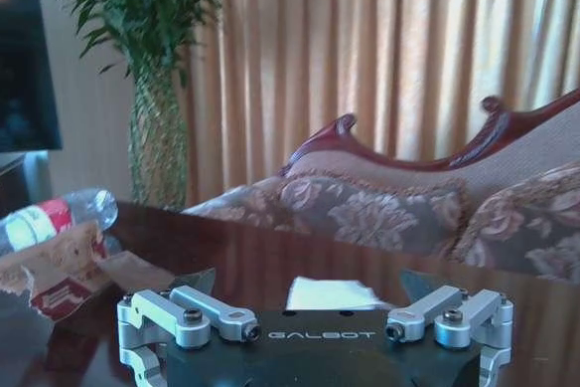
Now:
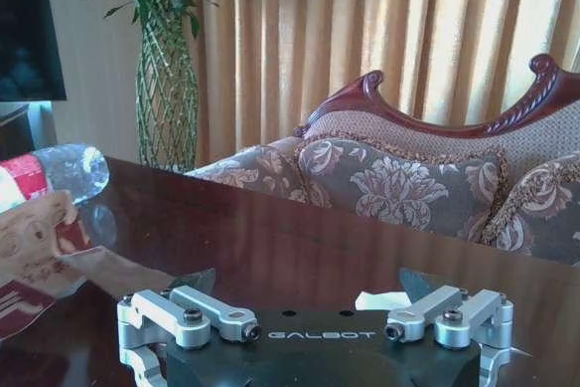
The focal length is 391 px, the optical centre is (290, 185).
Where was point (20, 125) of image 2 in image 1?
[17, 175]
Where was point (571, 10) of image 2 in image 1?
[516, 57]
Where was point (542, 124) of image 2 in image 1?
[497, 157]
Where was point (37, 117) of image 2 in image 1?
[33, 167]
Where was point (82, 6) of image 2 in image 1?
[80, 65]
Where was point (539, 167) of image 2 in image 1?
[495, 195]
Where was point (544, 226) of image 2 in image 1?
[501, 247]
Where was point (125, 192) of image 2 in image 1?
[129, 226]
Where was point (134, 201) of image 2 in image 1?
[137, 232]
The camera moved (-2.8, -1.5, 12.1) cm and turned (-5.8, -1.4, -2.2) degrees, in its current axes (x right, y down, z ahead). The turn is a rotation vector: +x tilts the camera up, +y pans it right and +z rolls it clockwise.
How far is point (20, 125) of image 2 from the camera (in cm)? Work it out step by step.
Same point in image 1: (17, 175)
Lens distortion: small
With the camera's turn undone = (17, 175) rotated by (5.8, 1.4, 2.2) degrees = (30, 125)
Disparity in x = 30 - 20 = 10 px
Pixels from centre = 30 - 290 = -260 px
Depth = (focal length * move right - pixels from centre * move ahead) / disparity = (391 * (-2.8) - (-260) * 12.1) / 10 = (-1094.8 - (-3146)) / 10 = 2051.2 / 10 = 205.1 cm
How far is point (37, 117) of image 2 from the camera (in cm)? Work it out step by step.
Same point in image 1: (33, 167)
Lens distortion: small
With the camera's turn undone = (33, 167) rotated by (5.8, 1.4, 2.2) degrees = (45, 118)
Disparity in x = 45 - 37 = 8 px, too small to triangulate
Estimated depth: about 223.4 cm
